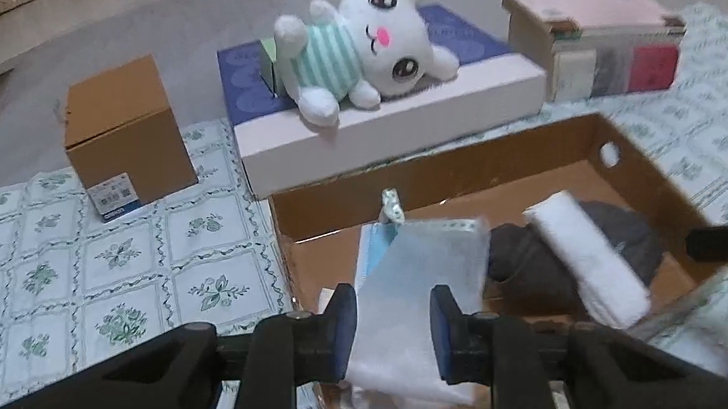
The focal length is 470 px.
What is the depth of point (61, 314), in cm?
34.2
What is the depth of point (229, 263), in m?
0.397
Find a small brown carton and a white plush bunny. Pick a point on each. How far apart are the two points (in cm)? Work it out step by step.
Small brown carton: pixel (126, 151), depth ≈ 41.3 cm
White plush bunny: pixel (368, 50), depth ≈ 43.9 cm
Offset in the image plane ≈ 26.4 cm
Depth offset = 43.9 − 41.3 = 2.6 cm
Straight-line distance = √(offset in the image plane² + depth offset²) = √(26.4² + 2.6²) = 26.5 cm
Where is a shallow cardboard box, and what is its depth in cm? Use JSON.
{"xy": [492, 179], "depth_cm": 44.7}
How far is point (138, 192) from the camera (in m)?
0.443
